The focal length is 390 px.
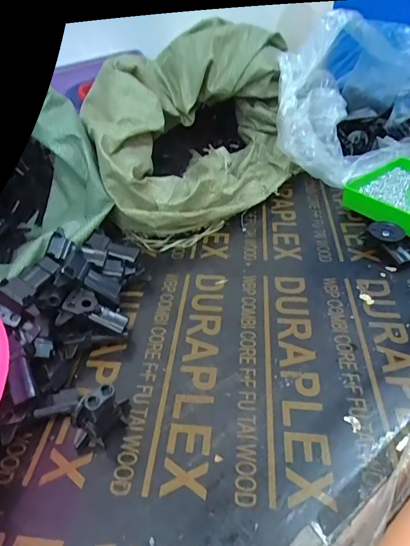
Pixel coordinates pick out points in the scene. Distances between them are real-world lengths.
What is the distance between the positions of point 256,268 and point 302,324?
106 millimetres

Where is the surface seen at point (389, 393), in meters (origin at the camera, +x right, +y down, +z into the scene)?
(0.171, 0.111, 0.362)

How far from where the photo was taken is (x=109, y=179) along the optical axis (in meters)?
0.493

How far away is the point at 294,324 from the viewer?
43.1cm

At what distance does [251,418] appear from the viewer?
1.146ft

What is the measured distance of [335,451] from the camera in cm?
32.5

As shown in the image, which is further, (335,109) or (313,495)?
(335,109)

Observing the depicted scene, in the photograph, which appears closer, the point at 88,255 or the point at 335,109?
the point at 88,255

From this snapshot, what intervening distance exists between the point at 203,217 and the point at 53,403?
0.305 metres

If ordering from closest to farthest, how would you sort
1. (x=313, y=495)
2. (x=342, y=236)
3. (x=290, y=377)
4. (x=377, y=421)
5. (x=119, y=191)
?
(x=313, y=495) → (x=377, y=421) → (x=290, y=377) → (x=119, y=191) → (x=342, y=236)

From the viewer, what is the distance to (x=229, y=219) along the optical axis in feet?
1.914

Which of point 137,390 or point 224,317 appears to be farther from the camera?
point 224,317

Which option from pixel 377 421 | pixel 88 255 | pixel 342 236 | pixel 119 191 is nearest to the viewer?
pixel 377 421

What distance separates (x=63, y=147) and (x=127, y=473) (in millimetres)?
384

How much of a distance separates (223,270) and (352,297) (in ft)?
0.522

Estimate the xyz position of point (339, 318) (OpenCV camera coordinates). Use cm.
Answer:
(15.0, 5.1, 43.5)

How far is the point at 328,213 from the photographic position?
586 mm

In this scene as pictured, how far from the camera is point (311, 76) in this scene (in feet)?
2.087

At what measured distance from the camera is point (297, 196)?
625mm

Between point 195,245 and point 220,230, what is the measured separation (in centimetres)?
5.3

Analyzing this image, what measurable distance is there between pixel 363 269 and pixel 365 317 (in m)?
0.082

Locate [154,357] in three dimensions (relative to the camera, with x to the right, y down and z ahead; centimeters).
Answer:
(-5.2, 8.7, 40.5)

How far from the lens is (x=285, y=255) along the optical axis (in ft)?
1.708
